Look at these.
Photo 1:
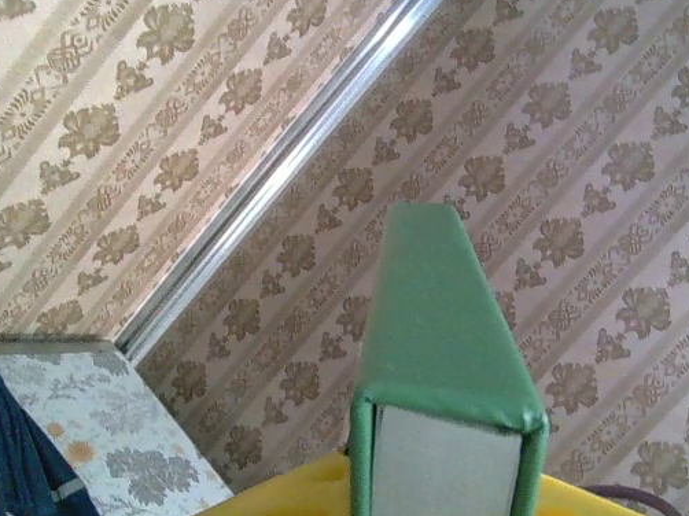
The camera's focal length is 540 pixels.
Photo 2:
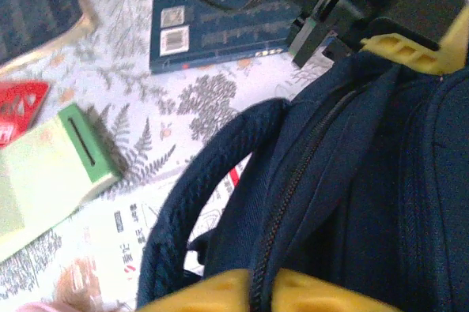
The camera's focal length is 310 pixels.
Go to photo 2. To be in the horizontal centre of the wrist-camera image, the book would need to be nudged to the right.
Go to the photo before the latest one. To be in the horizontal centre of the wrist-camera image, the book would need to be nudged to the left.
